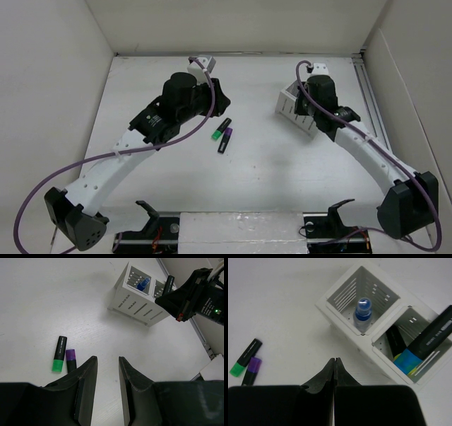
Can you tell how far the purple-capped highlighter at pixel (x=71, y=359) is from the camera? Give it in mm. Tell me briefly.
Answer: Depth: 396mm.
I want to know how far the green-capped highlighter at pixel (x=58, y=353) is from the camera. Give it in mm. Tell me briefly.
Answer: 388mm.
Guess how far the point at (x=92, y=345) is from the lens. Give it in mm. Tell me briefly.
Answer: That's 445mm.
Which has the larger distance to the camera, the point at (x=159, y=266) or the white two-compartment box at pixel (x=136, y=303)? Tell me briefly.
Answer: The point at (x=159, y=266).
